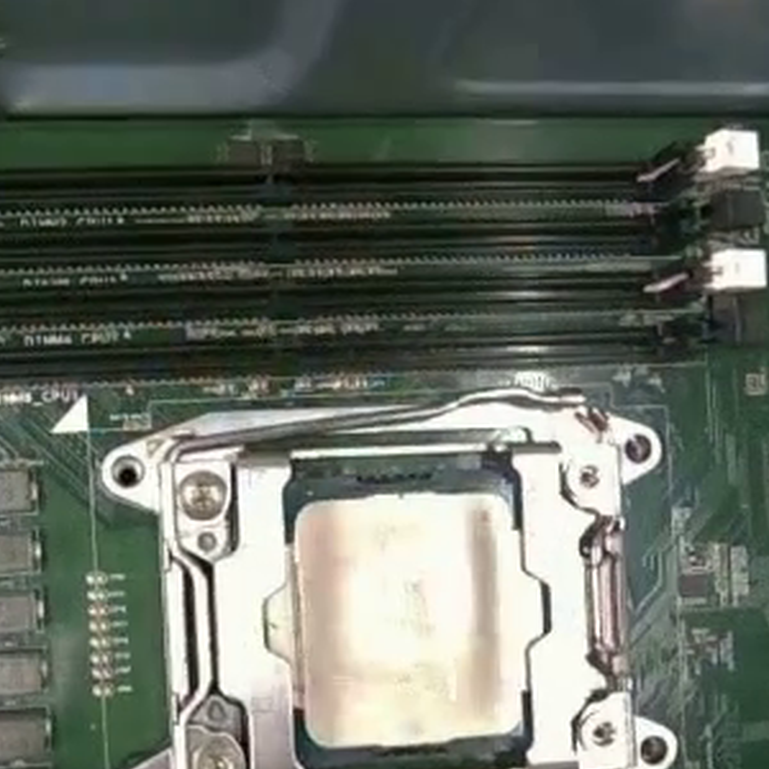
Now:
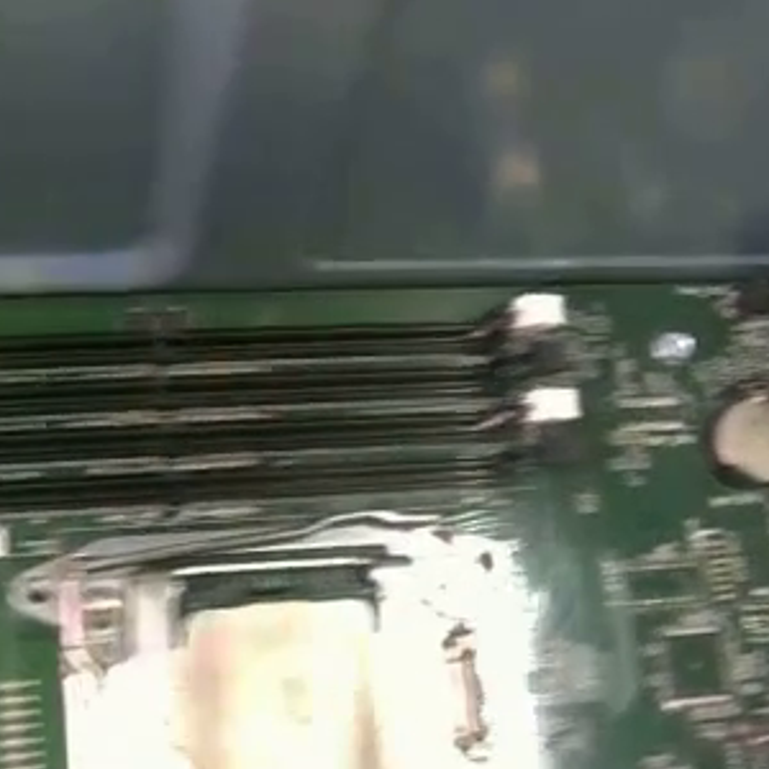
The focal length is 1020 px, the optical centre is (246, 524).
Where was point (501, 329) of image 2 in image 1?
[679, 172]
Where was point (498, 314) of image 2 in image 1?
[676, 153]
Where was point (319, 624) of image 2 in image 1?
[447, 518]
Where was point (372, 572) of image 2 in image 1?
[510, 460]
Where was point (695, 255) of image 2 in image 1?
out of view
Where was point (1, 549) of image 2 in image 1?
[87, 423]
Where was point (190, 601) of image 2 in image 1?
[301, 489]
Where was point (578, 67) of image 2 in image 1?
out of view
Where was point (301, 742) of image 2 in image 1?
[423, 651]
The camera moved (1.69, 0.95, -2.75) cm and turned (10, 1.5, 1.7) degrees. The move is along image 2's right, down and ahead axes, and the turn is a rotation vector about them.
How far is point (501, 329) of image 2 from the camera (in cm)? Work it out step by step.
In image 1: (679, 172)
Lens distortion: small
Without the rotation = (679, 172) rotated by (-10, -1.5, -1.7) degrees = (622, 353)
Parallax in x = 622 − 501 = 121 px
Pixels from centre = 622 − 246 = 376 px
Depth = (focal length × move right − pixels from centre × move ahead) / parallax = (1020 × 1.69 − 376 × (-2.75)) / 121 = (1723.8 − (-1034)) / 121 = 2757.8 / 121 = 22.8 cm
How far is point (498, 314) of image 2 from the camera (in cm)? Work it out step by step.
In image 1: (676, 153)
Lens distortion: small
Without the rotation = (676, 153) rotated by (-10, -1.5, -1.7) degrees = (618, 336)
Parallax in x = 618 − 498 = 120 px
Pixels from centre = 618 − 246 = 372 px
Depth = (focal length × move right − pixels from centre × move ahead) / parallax = (1020 × 1.69 − 372 × (-2.75)) / 120 = (1723.8 − (-1023)) / 120 = 2746.8 / 120 = 22.9 cm
